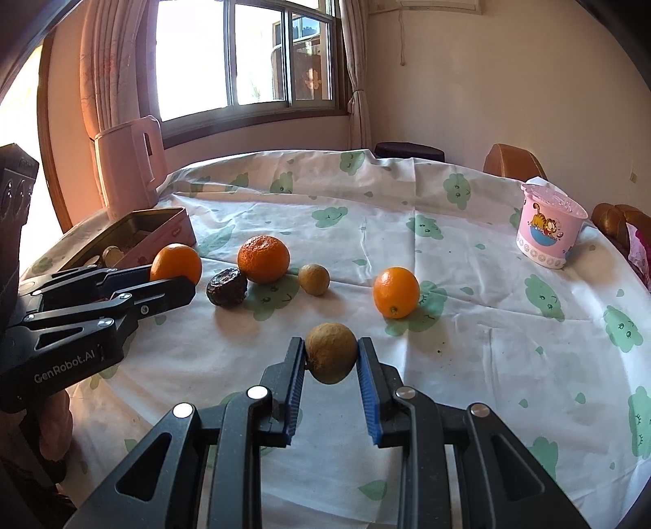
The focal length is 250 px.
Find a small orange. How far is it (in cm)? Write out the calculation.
Position in the image: (396, 291)
Endpoints: (396, 267), (396, 318)
Span in the image = 318 - 267 = 51 px
Actual span ~ 3.7 cm
Depth = focal length * actual span / span in the image = 250 * 3.7 / 51 = 18.1 cm
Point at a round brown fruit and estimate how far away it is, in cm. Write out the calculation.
Position in the image: (330, 344)
Endpoints: (330, 322), (334, 383)
Span in the image = sqrt((334 - 330)**2 + (383 - 322)**2) = 61 px
Actual span ~ 2.8 cm
Depth = focal length * actual span / span in the image = 250 * 2.8 / 61 = 11.5 cm
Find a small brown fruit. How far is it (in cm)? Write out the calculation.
Position in the image: (313, 276)
Endpoints: (298, 280), (329, 280)
Span in the image = 329 - 298 = 31 px
Actual span ~ 2.5 cm
Depth = focal length * actual span / span in the image = 250 * 2.5 / 31 = 20.2 cm
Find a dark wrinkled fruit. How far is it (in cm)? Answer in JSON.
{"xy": [227, 289], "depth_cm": 18.5}
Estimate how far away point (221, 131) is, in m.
1.164
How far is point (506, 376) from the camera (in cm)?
13.2
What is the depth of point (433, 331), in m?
0.169
